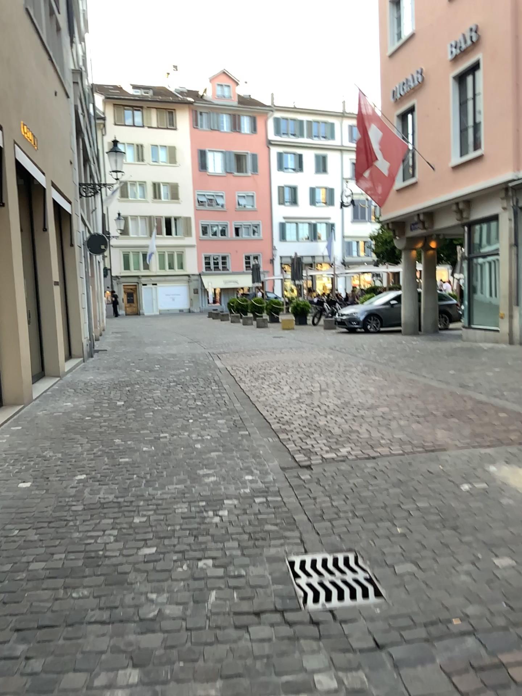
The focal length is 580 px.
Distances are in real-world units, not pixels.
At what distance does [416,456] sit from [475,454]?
0.45 meters

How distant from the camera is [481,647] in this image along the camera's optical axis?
215 cm

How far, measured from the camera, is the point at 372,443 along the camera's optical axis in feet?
16.2

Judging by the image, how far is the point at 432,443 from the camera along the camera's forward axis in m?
4.85

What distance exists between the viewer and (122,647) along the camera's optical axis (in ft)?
7.20

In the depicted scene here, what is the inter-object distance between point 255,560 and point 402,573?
2.38 ft

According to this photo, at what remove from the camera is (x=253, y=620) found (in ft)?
7.81

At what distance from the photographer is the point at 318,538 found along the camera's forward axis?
321 centimetres

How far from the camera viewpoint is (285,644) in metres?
2.21

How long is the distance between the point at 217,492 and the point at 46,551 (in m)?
1.26

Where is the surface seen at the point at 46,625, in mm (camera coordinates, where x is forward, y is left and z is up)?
(2344, 864, -1152)

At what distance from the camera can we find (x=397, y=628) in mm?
2311

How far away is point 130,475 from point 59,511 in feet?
2.47

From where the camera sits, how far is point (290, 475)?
14.1 ft

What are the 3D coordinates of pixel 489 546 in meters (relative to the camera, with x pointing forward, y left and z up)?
(2.96, -1.17, -1.05)

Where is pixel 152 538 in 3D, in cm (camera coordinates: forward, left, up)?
(321, 60, -110)
